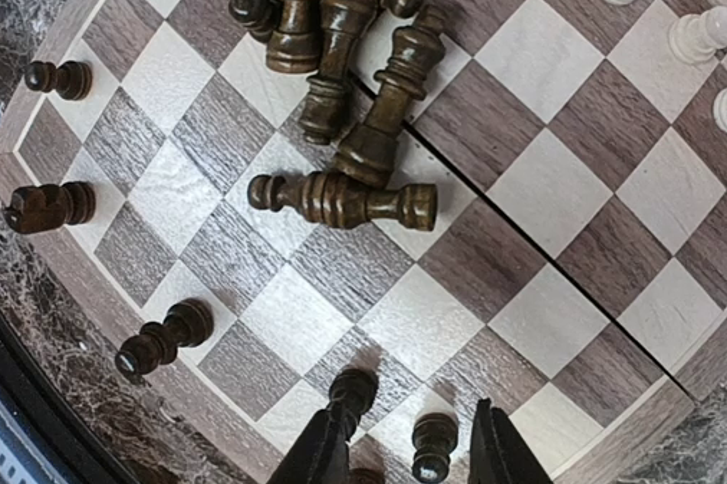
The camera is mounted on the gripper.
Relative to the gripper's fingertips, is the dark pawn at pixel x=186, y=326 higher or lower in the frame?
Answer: higher
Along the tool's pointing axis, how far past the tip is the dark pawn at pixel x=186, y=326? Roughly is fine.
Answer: ~2 inches
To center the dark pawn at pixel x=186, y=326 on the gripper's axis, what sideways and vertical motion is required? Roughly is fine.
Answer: 3 inches to the left; 1 inch down
